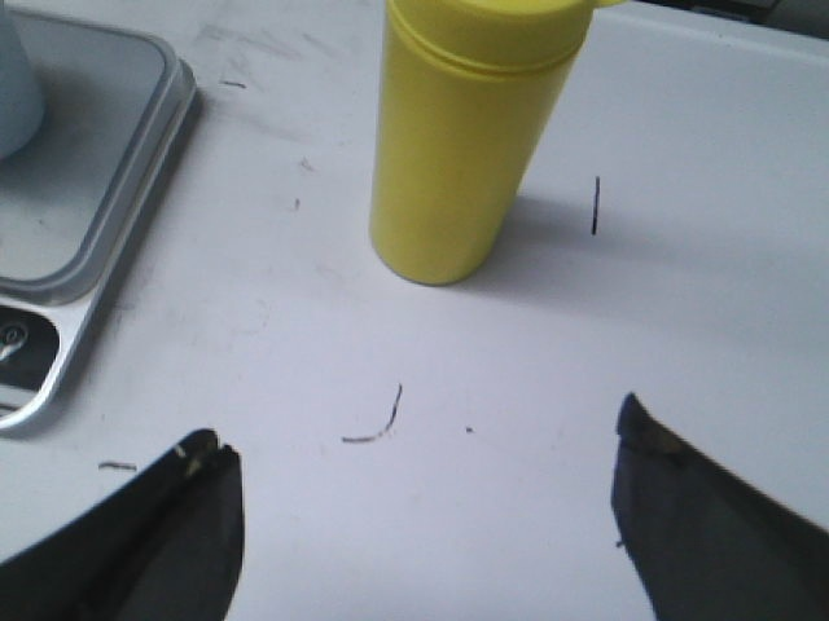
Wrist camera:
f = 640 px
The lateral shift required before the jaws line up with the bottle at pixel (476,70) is 0.6 inches right.
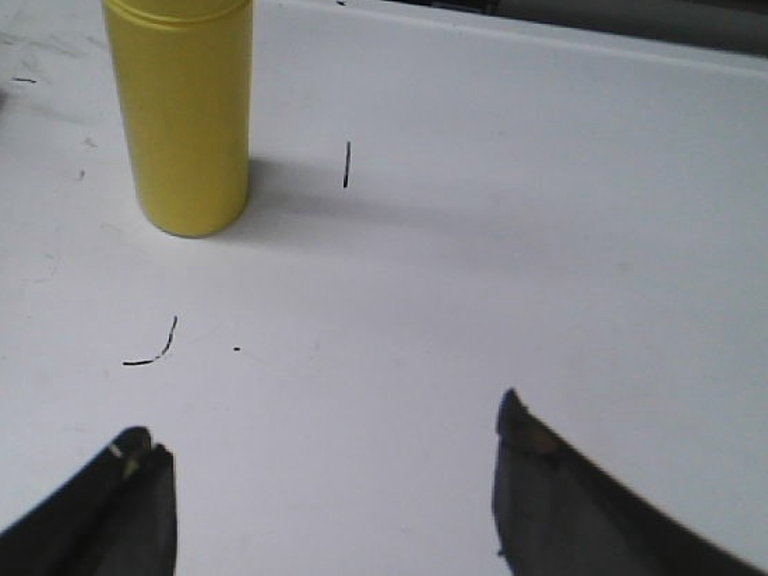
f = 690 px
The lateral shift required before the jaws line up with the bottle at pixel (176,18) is 2.3 inches left.
